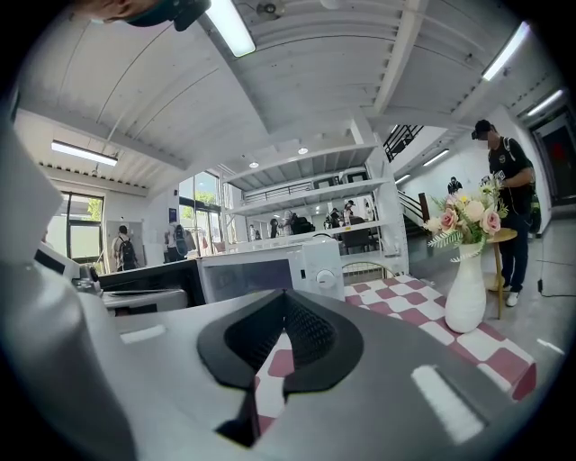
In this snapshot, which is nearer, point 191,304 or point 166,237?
point 191,304

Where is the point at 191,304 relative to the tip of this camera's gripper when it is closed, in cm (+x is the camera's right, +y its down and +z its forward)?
(-28.0, 18.9, 21.6)

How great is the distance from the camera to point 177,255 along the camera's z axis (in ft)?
11.595

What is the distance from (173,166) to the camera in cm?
215.3

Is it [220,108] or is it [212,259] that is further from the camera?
[220,108]

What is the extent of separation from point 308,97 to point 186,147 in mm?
2271

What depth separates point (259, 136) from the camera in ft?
6.887

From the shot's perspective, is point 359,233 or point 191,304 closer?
point 191,304

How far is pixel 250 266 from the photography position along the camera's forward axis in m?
0.476

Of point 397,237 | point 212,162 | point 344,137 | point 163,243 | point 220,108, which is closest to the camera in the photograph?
point 397,237

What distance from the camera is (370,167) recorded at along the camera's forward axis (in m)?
1.589

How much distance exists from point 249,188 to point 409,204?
199.22 inches

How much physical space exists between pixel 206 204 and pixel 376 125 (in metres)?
6.286

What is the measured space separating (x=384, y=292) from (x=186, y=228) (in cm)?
573.8

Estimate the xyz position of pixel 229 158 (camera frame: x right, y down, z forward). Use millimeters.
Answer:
(-1081, -1230, 2288)

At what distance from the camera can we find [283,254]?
334 millimetres

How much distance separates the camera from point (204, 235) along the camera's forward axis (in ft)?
16.988

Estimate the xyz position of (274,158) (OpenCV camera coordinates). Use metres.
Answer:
(-0.501, -2.723, 5.297)

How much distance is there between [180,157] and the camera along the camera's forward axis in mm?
2211

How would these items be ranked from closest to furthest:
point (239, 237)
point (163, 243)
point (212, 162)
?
1. point (212, 162)
2. point (163, 243)
3. point (239, 237)

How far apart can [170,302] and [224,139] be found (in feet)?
9.087

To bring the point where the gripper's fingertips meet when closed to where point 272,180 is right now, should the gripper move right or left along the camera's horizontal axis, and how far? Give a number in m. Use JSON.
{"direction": "left", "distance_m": 0.206}

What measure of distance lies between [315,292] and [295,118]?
2532 mm

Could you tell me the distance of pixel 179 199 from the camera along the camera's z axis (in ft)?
13.755

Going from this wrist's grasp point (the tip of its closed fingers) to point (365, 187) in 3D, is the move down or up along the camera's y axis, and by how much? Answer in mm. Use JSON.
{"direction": "up", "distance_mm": 463}

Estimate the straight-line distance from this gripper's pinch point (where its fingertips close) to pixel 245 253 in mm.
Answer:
270

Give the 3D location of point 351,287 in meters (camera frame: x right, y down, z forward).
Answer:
(0.284, 0.282, 0.538)
